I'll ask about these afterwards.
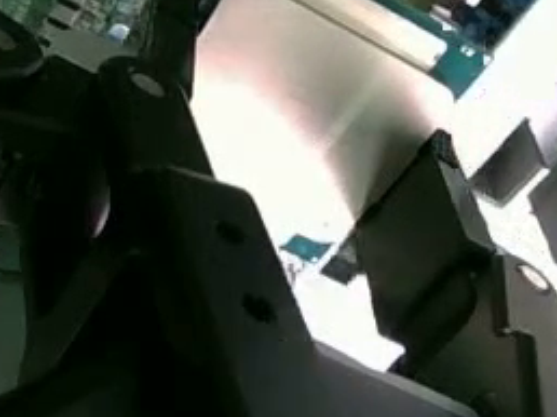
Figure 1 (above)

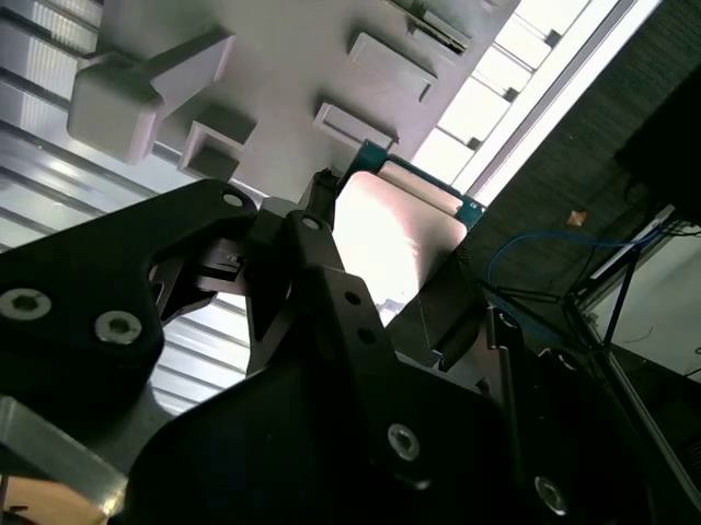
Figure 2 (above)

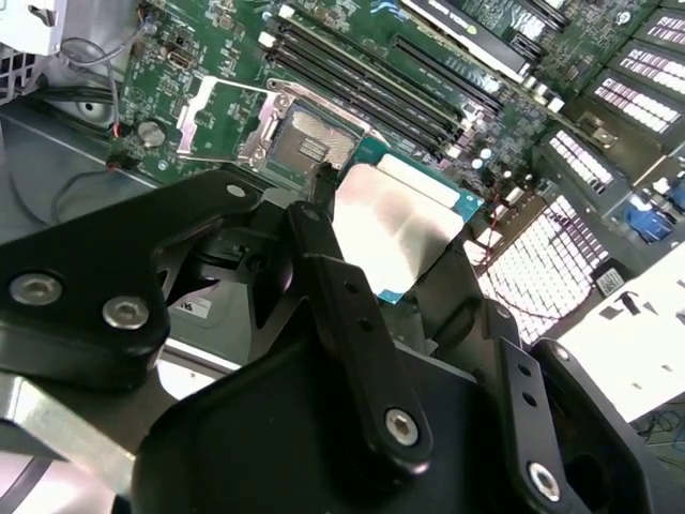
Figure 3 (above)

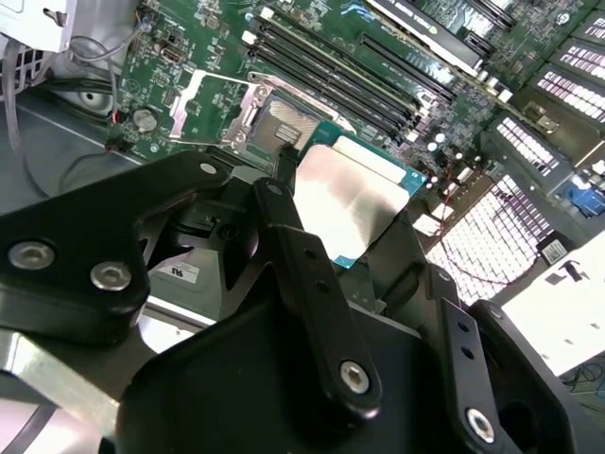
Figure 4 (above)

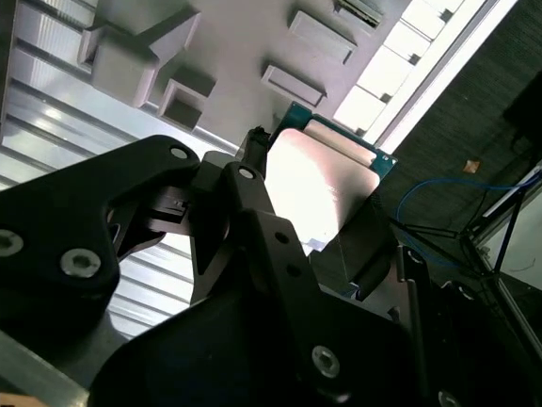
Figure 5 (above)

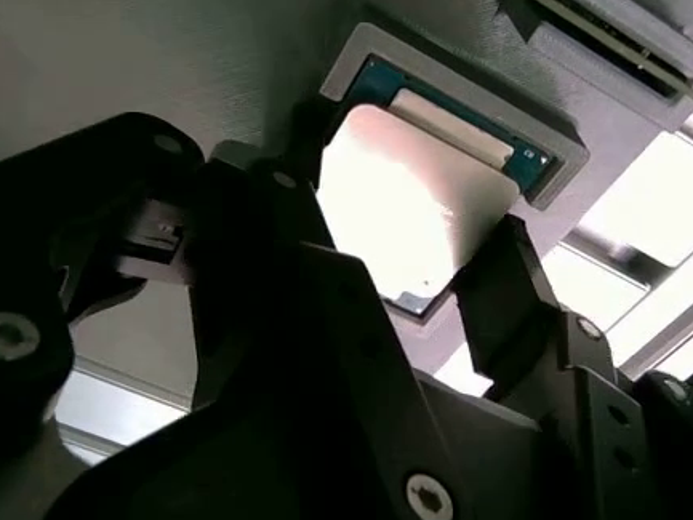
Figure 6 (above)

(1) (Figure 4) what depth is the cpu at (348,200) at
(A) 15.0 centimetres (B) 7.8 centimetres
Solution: A
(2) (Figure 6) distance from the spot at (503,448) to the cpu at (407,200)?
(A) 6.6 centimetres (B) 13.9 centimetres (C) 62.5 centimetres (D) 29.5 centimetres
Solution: A
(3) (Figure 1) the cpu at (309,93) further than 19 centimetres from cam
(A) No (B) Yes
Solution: A
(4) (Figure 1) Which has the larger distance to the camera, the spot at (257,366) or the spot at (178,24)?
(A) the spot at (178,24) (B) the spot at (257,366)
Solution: A
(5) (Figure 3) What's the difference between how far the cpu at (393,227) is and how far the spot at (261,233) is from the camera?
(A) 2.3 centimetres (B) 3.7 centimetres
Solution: B
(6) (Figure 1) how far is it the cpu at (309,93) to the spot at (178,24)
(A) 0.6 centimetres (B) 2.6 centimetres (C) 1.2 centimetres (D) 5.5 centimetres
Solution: B
